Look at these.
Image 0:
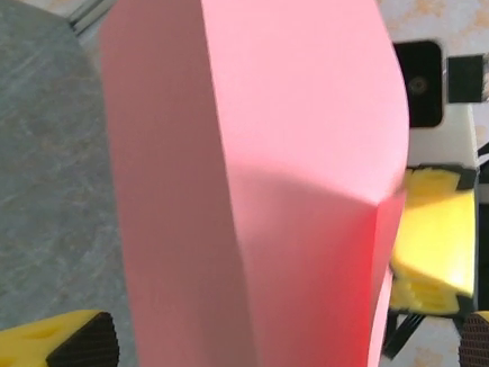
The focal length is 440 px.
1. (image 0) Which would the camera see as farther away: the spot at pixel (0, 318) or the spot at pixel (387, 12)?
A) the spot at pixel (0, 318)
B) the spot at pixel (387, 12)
B) the spot at pixel (387, 12)
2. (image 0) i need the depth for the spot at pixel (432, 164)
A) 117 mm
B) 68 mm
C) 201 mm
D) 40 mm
C) 201 mm
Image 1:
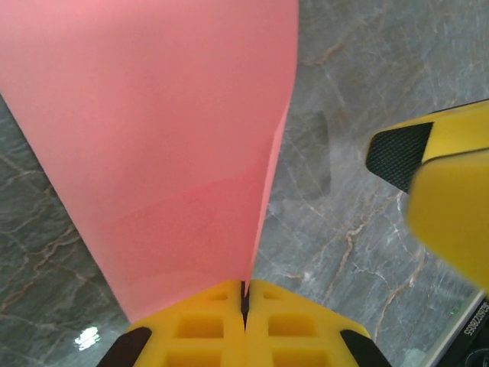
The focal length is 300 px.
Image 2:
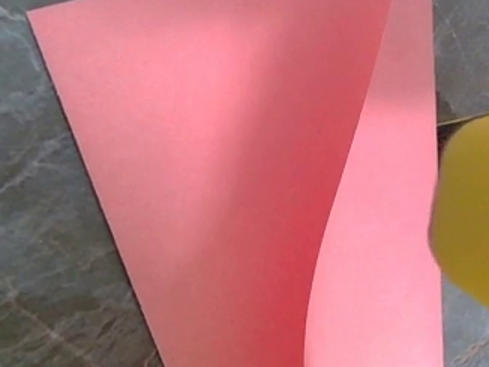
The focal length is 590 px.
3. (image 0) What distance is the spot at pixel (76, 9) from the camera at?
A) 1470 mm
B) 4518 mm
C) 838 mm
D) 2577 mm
C) 838 mm
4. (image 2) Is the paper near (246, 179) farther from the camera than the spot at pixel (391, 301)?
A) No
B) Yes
A) No
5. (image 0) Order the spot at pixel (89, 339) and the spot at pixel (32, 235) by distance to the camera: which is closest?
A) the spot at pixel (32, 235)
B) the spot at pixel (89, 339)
B) the spot at pixel (89, 339)
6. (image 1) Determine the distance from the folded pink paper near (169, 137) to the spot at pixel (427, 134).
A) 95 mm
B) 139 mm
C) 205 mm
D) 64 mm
A) 95 mm
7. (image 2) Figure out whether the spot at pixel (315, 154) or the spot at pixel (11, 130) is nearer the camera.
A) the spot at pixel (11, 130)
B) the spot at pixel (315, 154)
A) the spot at pixel (11, 130)
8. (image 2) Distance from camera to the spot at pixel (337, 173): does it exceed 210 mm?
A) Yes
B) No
B) No
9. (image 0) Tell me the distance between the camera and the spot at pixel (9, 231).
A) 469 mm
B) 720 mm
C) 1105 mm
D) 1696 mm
A) 469 mm
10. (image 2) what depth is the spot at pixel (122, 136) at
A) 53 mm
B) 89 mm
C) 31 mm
B) 89 mm
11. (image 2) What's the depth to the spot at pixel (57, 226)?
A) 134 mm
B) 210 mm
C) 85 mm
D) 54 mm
C) 85 mm
